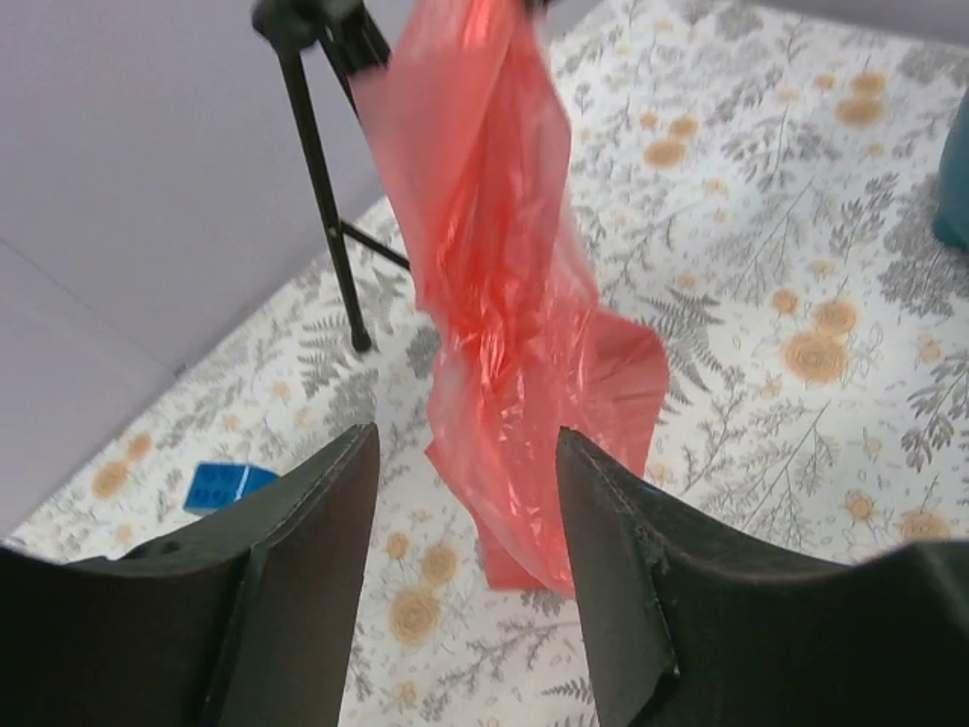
Prompt: Which side of the black tripod at (294, 26) is its far side from the gripper, right or left, as the camera sees it?
1) left 2) right
Response: 1)

Prompt: Suppose I mirror this picture across its horizontal axis. Would the black tripod at (294, 26) then appear on the right or left?
1) left 2) right
Response: 1)

